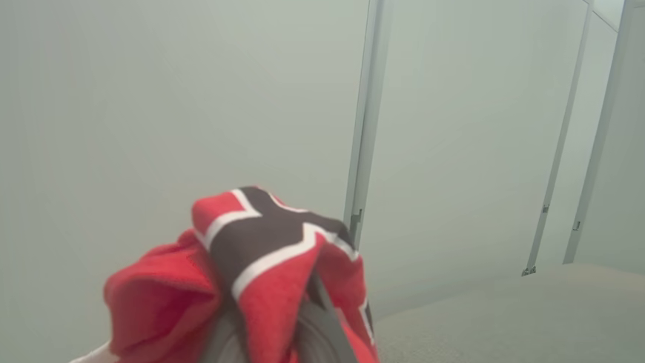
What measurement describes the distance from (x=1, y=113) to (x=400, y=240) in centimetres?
92.7

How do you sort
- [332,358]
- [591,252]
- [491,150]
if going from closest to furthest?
[332,358] < [491,150] < [591,252]

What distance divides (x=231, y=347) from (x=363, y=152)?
86.4cm

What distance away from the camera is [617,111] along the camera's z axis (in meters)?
1.336

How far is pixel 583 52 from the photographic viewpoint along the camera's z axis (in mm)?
1437

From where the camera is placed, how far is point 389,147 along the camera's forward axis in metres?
0.958

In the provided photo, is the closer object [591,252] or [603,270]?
[603,270]

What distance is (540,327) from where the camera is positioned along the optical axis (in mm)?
642

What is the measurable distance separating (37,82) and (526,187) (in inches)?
57.66

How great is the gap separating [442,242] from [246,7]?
0.870 m

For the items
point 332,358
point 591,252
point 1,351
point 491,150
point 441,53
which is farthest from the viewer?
point 591,252

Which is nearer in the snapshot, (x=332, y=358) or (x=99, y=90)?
(x=332, y=358)

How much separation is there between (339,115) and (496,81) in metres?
0.590

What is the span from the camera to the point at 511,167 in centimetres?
130.7

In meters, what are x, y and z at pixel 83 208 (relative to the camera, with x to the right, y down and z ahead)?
(-0.374, 0.040, 0.528)

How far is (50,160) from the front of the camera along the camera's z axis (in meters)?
0.494

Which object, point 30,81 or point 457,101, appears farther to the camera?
point 457,101

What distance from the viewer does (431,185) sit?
3.554 ft

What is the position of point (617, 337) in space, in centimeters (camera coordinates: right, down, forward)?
(50.6, 26.7, 62.6)

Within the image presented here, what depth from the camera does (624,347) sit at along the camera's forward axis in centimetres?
59.2

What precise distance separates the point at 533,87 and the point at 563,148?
361 millimetres

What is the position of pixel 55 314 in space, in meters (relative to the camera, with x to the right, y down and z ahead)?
(-0.430, 0.211, 0.513)

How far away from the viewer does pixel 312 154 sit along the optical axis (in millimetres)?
811
